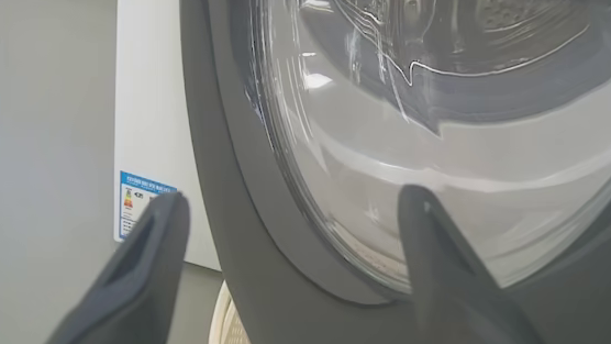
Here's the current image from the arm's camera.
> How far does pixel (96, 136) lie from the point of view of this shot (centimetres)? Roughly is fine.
about 82 centimetres
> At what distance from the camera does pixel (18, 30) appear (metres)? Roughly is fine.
about 0.99 metres
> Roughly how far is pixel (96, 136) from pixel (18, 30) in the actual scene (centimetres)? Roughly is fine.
about 36 centimetres
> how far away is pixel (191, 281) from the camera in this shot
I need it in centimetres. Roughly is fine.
about 64 centimetres
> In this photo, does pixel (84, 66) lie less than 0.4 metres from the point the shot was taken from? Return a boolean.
false
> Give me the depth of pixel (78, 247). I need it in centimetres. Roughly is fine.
about 66 centimetres
